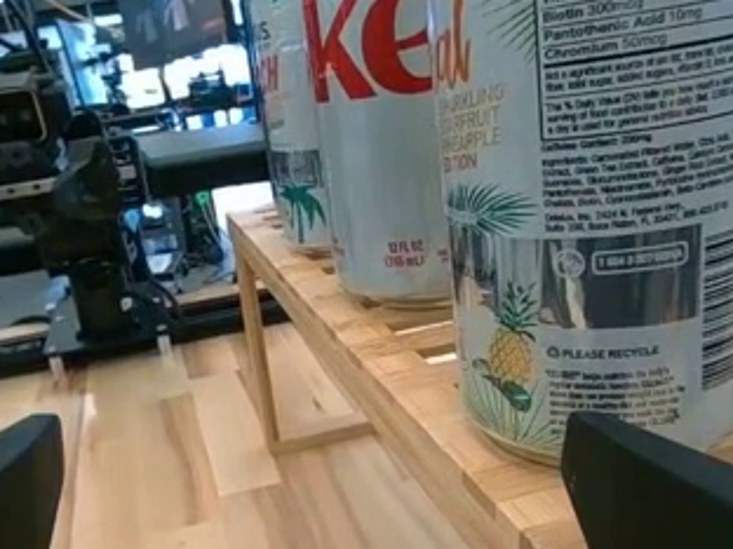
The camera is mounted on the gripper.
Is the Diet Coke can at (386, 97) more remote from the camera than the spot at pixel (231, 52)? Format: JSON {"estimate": false}
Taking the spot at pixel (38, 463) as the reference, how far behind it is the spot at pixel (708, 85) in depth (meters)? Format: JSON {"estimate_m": 0.04}
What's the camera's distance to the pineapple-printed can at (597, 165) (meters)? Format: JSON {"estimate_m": 0.13}
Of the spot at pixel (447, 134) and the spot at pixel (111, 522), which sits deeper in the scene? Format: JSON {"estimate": "spot at pixel (111, 522)"}
